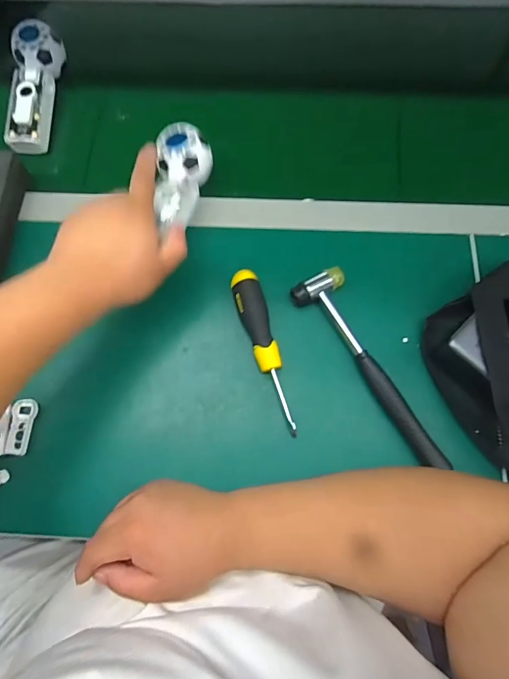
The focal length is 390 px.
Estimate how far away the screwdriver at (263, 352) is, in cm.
42.2
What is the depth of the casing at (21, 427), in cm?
41.3
